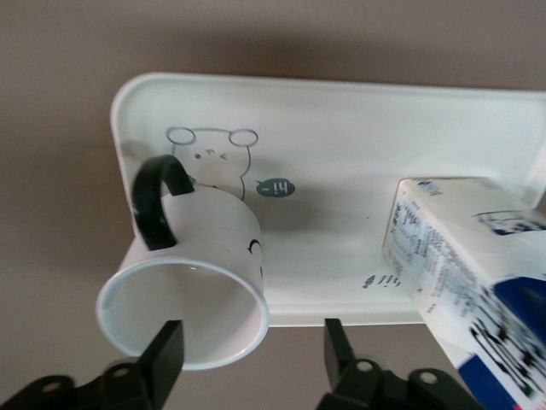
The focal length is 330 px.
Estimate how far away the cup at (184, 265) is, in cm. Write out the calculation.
Actual size ≈ 7.7 cm
Opposite edges: (129, 248), (262, 289)
Apparent size = √((262 - 129)² + (289 - 248)²) = 139 px
Distance from the camera = focal length × actual size / apparent size = 330 × 7.7 / 139 = 18.3 cm
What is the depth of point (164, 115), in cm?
20.9
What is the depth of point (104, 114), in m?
0.208
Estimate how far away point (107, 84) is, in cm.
19.9
